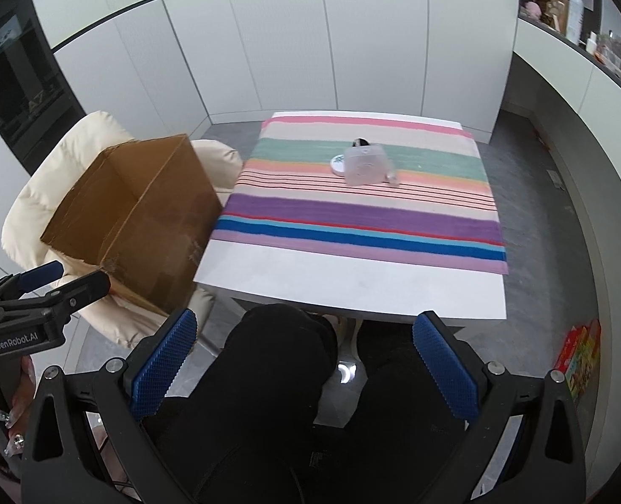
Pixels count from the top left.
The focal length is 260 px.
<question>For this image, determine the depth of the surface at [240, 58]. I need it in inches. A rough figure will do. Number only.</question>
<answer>43</answer>
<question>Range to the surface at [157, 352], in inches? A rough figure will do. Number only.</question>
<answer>3</answer>
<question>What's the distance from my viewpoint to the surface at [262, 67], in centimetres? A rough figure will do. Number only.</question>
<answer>114</answer>
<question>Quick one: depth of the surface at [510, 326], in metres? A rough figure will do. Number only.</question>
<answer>0.70</answer>
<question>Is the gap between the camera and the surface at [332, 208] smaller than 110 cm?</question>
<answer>yes</answer>
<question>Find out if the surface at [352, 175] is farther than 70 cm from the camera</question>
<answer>no</answer>
